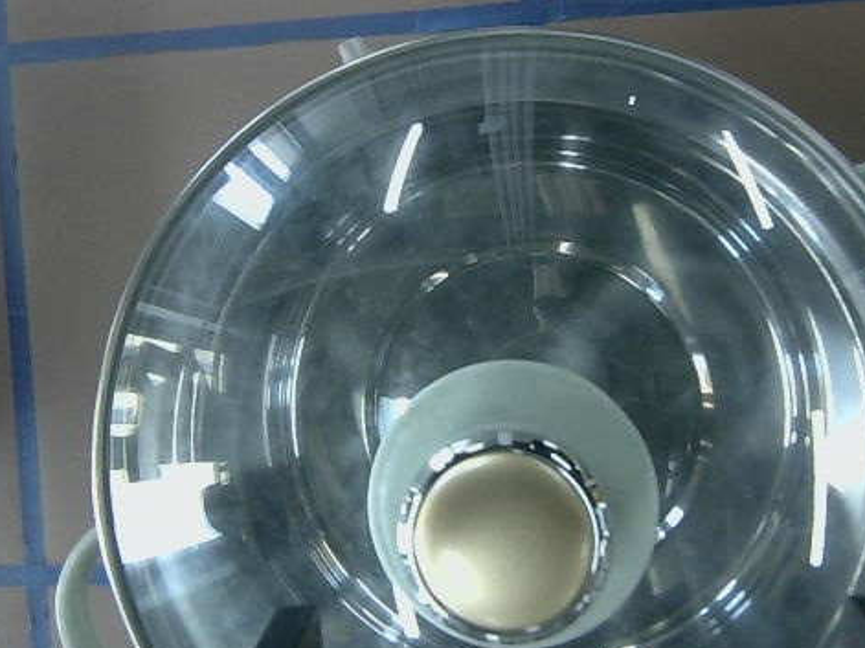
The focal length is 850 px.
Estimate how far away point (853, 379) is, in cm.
23.9
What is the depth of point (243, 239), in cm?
24.9
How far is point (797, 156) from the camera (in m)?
0.225
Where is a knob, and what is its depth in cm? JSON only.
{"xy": [502, 544], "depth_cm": 17.0}
